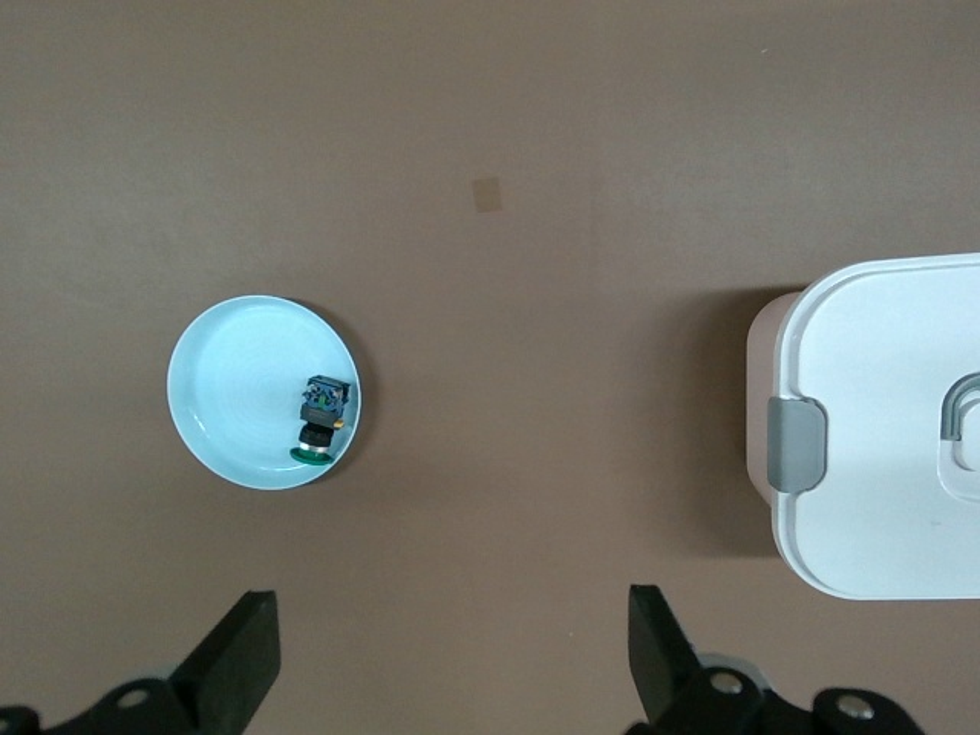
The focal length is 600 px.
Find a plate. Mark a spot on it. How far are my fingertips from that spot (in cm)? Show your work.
Where the fingertips would meet: pixel (457, 598), depth ~ 16.4 cm
Plate: pixel (242, 360), depth ~ 56.7 cm
Ahead = object depth - fingertip depth = 56.7 - 16.4 = 40.3 cm
Right of the fingertips ~ -23.1 cm
Down from the fingertips ~ -7.5 cm
Distance = sqrt(ahead**2 + right**2 + down**2) = sqrt(40.3**2 + (-23.1)**2 + (-7.5)**2) = 47.1 cm
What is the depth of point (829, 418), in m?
0.40
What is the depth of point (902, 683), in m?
0.58
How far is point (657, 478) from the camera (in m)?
0.56
